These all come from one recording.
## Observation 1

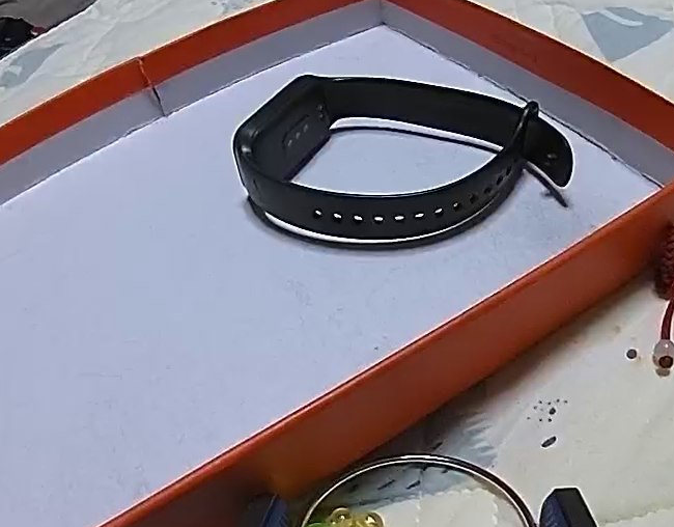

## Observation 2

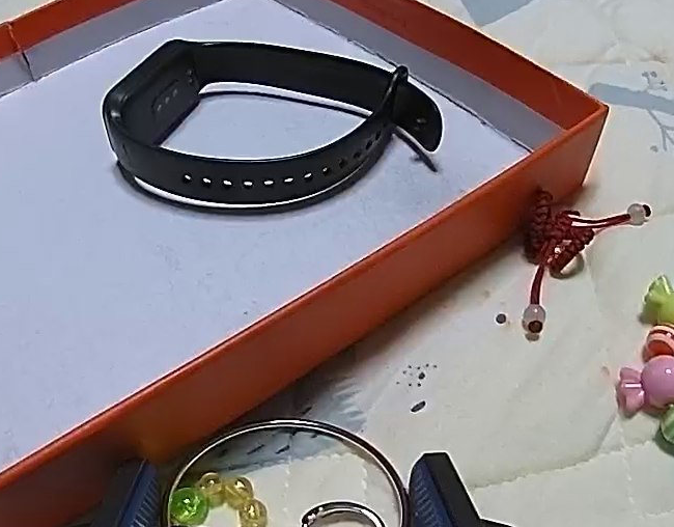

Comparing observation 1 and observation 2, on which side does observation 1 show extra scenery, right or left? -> left
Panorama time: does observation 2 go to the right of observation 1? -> yes
